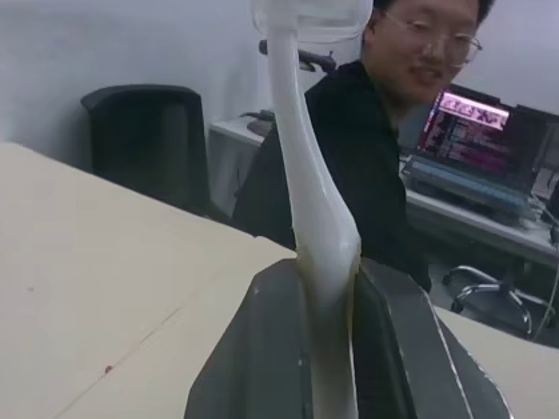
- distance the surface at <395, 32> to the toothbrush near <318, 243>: 81.7 centimeters
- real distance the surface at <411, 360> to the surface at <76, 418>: 35.5 centimeters
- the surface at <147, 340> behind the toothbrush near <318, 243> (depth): 36.6 centimeters
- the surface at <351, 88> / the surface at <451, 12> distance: 18.7 centimeters
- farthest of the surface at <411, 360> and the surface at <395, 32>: the surface at <395, 32>
